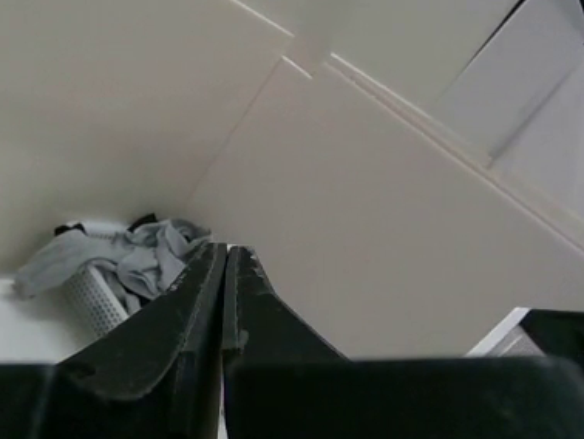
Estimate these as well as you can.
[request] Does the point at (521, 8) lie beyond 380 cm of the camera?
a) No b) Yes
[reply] a)
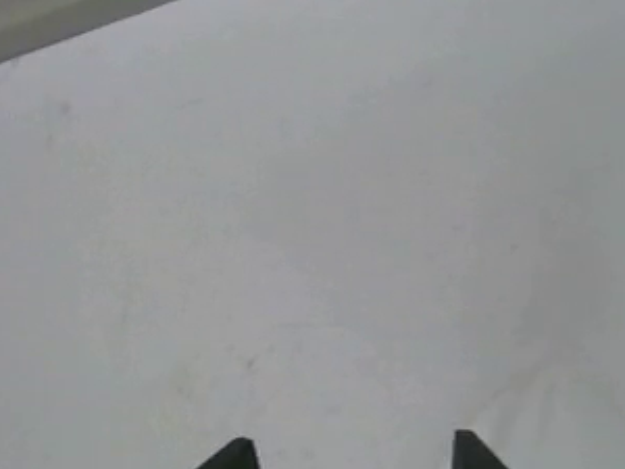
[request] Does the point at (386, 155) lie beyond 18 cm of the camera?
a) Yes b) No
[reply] a)
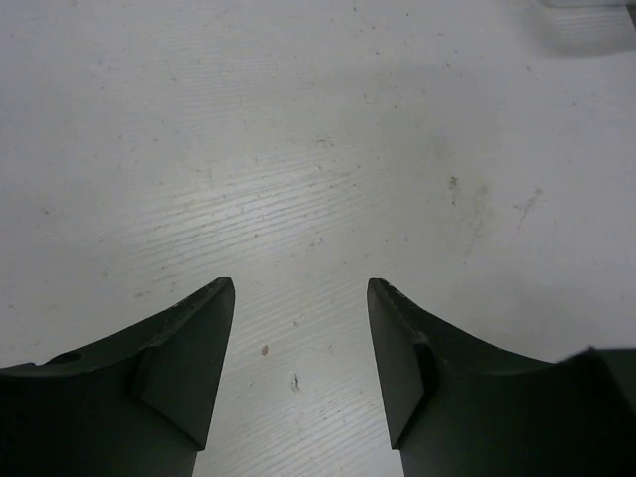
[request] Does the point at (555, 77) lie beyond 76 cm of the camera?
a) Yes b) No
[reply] b)
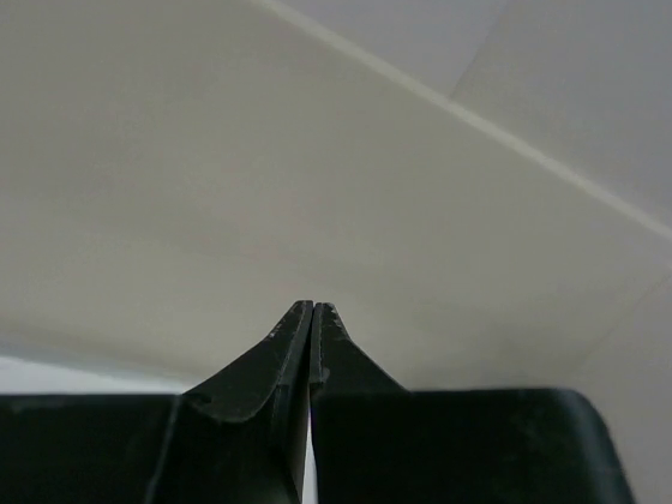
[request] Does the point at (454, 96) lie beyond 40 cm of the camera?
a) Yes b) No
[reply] a)
